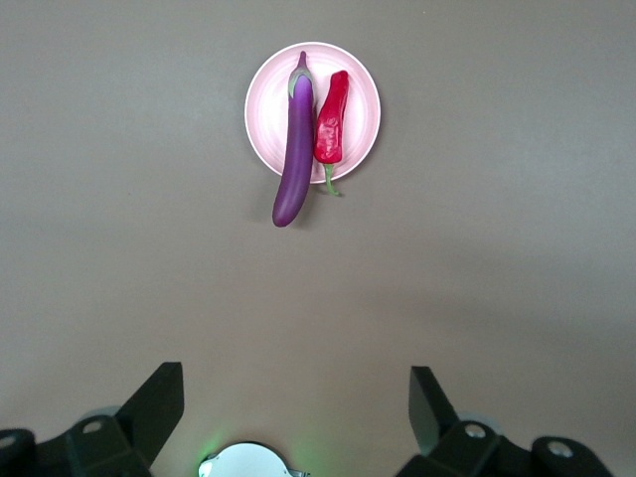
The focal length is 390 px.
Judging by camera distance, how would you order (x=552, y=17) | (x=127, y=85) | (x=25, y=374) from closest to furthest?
1. (x=552, y=17)
2. (x=127, y=85)
3. (x=25, y=374)

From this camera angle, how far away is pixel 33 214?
63.8cm

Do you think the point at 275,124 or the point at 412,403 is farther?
the point at 275,124

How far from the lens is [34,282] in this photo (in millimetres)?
662

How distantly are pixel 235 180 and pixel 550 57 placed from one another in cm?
49.7

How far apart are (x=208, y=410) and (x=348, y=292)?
1.109ft

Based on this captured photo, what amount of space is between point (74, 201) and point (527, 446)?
34.23 inches

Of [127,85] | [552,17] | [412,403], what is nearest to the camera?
[412,403]

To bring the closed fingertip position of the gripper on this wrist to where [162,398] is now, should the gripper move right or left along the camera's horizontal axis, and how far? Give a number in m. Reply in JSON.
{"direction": "left", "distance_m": 0.044}

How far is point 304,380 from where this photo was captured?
667 mm

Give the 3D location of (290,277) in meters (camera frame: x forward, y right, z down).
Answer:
(0.633, -0.050, 0.057)

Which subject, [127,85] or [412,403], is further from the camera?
[127,85]

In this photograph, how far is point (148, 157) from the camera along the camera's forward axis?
1.997ft

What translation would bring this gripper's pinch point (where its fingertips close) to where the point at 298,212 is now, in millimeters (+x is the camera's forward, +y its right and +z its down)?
(387, -22, -106)

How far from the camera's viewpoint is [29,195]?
2.074ft

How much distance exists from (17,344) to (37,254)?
0.582 feet

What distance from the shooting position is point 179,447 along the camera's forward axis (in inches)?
27.97

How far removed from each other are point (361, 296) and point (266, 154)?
0.888 feet

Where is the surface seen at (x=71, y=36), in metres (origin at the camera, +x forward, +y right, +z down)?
(0.580, -0.380, -0.314)

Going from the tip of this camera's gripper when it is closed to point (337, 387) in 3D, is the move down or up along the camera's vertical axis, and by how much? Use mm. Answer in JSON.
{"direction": "down", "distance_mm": 188}

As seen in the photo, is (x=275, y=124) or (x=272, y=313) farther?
(x=272, y=313)

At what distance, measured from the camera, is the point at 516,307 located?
0.620 meters

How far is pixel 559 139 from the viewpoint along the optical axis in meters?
0.567

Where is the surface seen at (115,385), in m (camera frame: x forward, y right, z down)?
(0.693, -0.372, 0.258)

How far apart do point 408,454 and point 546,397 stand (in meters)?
0.254

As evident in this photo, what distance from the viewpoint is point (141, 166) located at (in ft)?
2.009

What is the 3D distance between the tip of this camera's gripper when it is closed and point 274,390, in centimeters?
55.1
